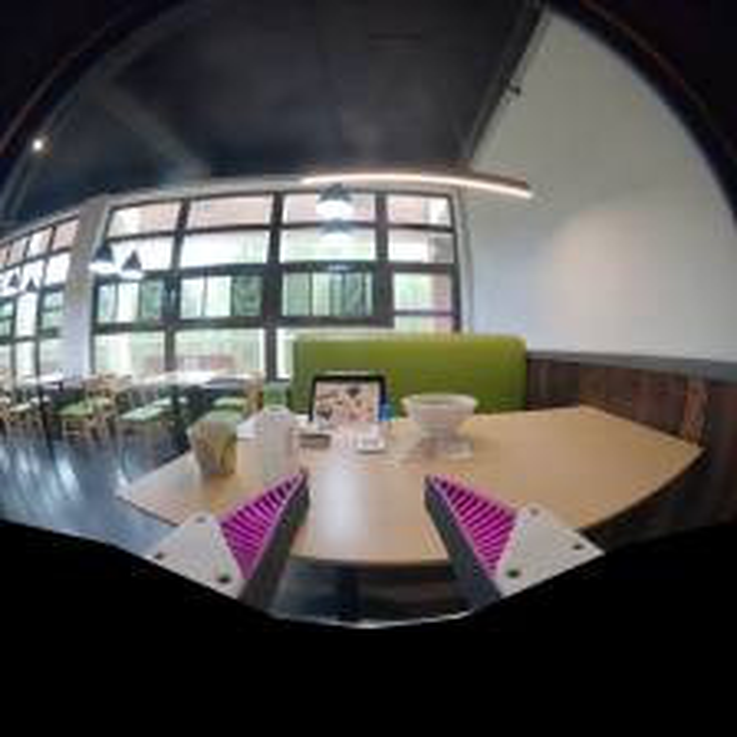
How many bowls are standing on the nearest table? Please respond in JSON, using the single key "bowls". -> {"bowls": 1}
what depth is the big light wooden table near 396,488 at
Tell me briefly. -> About 1.5 ft from the camera.
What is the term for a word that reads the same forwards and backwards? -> Such a word is called a palindrome.
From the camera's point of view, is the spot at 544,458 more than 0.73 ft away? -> Yes.
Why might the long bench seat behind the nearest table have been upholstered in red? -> The bench seat is green, not red.
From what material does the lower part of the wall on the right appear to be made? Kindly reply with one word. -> Wood
